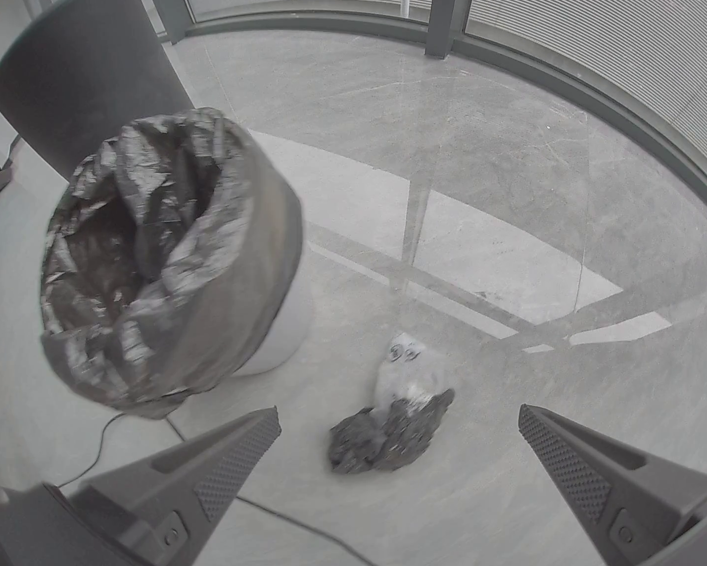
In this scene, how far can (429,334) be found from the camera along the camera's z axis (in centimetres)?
32.6

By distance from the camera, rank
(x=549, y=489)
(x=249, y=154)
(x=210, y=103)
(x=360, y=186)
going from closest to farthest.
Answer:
(x=249, y=154)
(x=549, y=489)
(x=360, y=186)
(x=210, y=103)

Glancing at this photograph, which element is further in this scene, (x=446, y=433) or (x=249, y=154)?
(x=446, y=433)

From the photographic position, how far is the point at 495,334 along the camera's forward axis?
0.310 metres

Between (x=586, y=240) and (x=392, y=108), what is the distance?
0.465 metres

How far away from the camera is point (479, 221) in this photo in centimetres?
36.8

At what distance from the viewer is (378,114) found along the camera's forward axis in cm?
47.7

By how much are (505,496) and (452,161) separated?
53.2 centimetres

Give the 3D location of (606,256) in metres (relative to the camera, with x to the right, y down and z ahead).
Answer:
(0.437, -0.047, 0.315)

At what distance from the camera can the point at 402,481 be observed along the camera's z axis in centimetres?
26.8

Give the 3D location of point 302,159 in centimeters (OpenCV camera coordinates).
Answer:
(-10.1, -22.9, 45.6)

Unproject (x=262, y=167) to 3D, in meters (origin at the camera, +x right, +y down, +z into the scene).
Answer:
(-0.063, -0.077, 0.163)

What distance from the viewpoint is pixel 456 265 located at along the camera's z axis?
1.148ft

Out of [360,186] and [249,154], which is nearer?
[249,154]

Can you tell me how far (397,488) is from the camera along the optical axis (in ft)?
0.871

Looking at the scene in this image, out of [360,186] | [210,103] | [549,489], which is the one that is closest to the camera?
[549,489]

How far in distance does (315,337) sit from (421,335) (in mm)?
144

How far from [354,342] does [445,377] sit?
0.423ft

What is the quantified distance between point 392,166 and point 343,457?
44.0 centimetres

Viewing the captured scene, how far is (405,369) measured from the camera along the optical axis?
27.0 cm

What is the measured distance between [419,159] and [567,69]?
60.5 centimetres

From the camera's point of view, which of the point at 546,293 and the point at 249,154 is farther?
the point at 546,293

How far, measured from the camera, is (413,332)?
33.1 centimetres
